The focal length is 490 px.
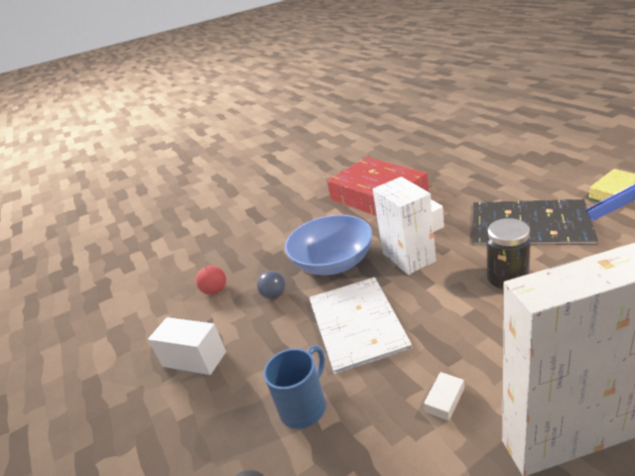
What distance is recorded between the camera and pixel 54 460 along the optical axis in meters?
0.778

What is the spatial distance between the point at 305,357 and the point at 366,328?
0.526 feet

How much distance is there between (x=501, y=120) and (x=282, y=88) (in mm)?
1116

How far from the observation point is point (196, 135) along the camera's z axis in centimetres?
195.0

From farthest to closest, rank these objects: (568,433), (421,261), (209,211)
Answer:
(209,211) → (421,261) → (568,433)

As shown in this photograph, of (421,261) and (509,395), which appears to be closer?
(509,395)

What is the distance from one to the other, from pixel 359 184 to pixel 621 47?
1448 millimetres

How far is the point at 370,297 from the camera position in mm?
926

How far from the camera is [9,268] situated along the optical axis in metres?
1.331

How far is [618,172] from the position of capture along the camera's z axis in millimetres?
1069

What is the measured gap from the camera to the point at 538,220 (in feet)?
3.347

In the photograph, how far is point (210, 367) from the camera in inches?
33.78

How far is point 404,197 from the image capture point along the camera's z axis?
911 millimetres

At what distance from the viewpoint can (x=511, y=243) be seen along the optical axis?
81.7cm

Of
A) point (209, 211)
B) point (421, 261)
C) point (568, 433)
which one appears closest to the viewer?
point (568, 433)

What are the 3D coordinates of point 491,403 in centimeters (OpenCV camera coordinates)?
(25.2, 23.9, 69.3)

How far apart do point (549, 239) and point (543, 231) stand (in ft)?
0.099

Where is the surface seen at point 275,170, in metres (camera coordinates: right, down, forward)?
(-0.129, -0.210, 1.529)

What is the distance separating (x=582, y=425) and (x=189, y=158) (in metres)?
1.504

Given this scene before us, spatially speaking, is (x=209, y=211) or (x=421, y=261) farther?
(x=209, y=211)

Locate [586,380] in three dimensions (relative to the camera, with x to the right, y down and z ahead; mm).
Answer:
(296, 157, 520)

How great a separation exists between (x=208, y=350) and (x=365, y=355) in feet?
0.879
